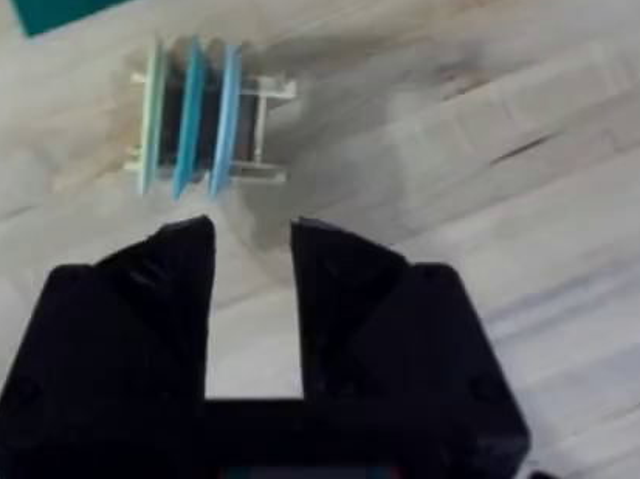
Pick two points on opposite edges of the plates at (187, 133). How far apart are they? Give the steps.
Real span ≈ 9.5 cm
Edge pixels: (181, 191), (199, 42)
Apparent span = √((199 - 181)² + (191 - 42)²) = 150 px
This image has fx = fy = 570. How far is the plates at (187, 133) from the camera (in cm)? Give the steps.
Depth = focal length × real span / apparent span = 570 × 9.5 / 150 = 36.1 cm
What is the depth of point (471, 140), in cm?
44.5
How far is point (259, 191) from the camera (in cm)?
45.3
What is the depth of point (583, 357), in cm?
45.4
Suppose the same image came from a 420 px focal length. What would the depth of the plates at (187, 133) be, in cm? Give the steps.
Depth = focal length × real span / apparent span = 420 × 9.5 / 150 = 26.6 cm
